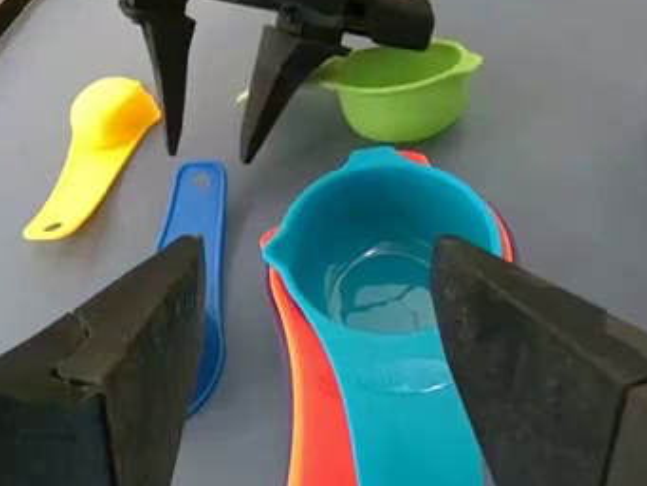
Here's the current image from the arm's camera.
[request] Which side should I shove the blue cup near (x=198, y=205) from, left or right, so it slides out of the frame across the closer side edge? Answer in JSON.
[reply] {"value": "right"}
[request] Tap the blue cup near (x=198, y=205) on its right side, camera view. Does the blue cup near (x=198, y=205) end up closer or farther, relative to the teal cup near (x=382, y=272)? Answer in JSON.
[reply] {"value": "farther"}
